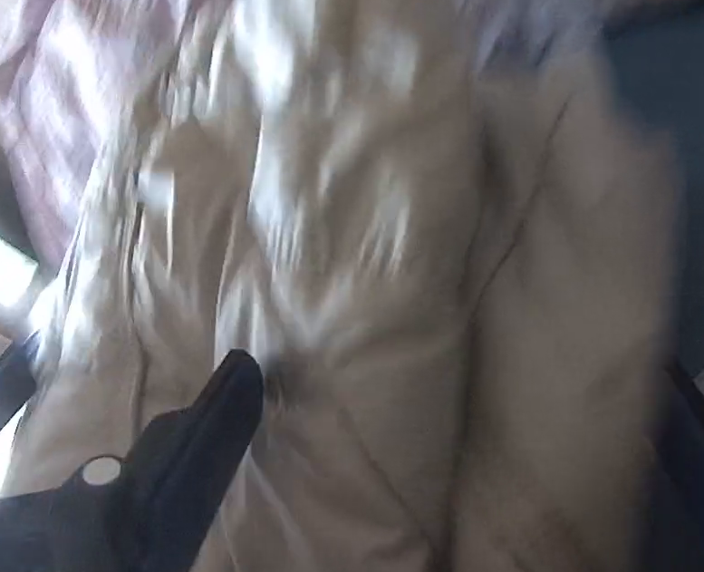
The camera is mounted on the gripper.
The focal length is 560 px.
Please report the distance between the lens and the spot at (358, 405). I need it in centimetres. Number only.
11.4

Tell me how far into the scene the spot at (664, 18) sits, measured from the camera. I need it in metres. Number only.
0.209

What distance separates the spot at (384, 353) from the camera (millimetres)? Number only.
116

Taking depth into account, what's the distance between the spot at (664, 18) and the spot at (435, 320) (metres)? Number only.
0.204

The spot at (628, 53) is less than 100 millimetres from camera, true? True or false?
false

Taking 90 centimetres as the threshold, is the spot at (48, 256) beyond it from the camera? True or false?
false

